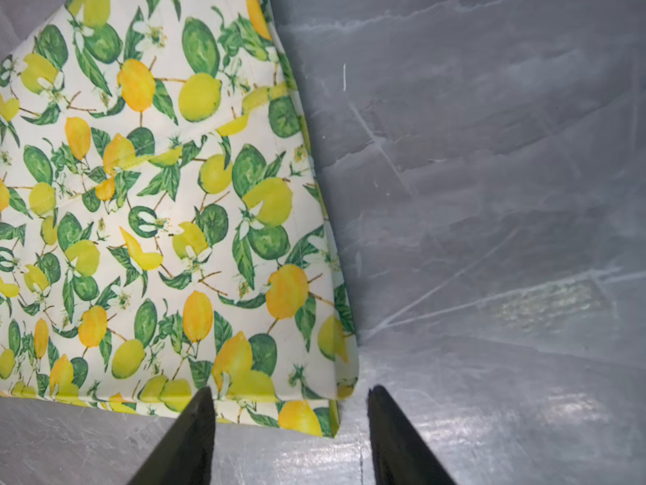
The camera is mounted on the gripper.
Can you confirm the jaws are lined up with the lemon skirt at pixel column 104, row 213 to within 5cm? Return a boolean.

False

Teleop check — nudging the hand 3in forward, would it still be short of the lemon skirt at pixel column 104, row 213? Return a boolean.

True

